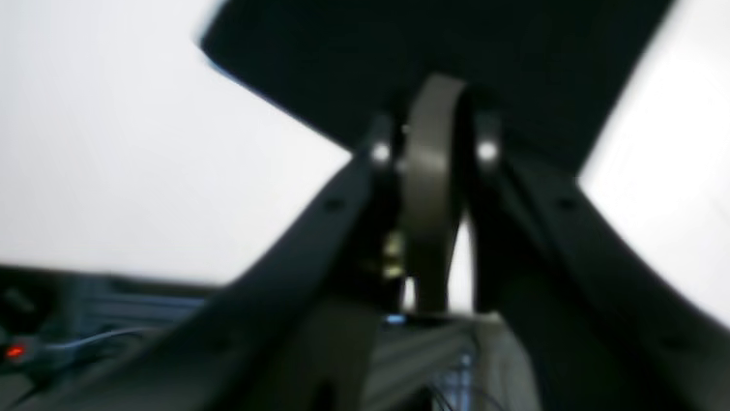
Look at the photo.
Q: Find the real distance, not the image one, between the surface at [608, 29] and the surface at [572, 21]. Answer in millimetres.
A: 16
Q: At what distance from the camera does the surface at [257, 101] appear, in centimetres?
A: 27.1
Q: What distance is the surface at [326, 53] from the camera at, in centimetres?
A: 25.9
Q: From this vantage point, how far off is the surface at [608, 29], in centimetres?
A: 20.6
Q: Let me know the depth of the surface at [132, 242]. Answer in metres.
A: 0.284
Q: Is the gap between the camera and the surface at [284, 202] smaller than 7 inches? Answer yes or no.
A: No.
